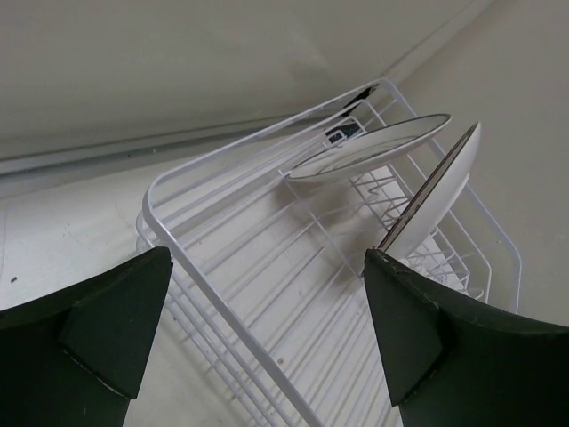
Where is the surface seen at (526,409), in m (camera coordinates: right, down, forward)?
(0.040, 0.031, 0.056)

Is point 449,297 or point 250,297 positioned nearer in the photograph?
point 449,297

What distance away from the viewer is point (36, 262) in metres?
0.239

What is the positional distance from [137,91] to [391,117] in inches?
19.35

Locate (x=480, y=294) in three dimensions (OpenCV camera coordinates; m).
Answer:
(0.361, 0.137, 0.616)

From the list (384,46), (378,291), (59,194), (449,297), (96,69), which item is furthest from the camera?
(384,46)

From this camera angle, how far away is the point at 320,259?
1.326 ft

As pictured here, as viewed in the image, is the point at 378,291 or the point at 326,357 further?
the point at 326,357

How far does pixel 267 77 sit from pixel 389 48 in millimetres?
213

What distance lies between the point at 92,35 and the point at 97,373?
0.199 meters

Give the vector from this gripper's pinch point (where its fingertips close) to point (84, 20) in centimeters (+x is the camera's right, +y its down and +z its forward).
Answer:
(-10.4, -12.8, 4.6)

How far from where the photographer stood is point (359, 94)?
60.4 cm

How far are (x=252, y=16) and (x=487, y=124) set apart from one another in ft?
1.461

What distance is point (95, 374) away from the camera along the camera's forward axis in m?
0.091

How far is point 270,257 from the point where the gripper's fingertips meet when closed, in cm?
21.4

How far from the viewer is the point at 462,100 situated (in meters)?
0.556

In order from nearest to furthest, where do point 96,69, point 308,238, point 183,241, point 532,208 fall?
point 96,69
point 183,241
point 308,238
point 532,208

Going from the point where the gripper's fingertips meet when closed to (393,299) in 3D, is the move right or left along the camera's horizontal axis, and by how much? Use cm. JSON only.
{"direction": "right", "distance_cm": 4.2}

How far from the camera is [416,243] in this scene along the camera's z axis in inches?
12.25

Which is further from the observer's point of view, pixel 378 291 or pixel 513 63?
pixel 513 63

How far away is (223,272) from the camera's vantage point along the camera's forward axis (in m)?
0.322

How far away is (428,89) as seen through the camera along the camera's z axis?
582mm

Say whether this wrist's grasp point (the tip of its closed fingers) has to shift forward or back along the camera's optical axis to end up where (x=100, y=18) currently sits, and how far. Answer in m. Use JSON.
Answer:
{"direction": "forward", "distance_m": 0.050}

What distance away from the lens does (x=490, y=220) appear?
0.578m

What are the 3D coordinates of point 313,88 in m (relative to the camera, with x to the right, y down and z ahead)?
(0.047, -0.171, 0.464)

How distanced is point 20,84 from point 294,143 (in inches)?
12.54

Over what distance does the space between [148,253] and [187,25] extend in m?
0.185
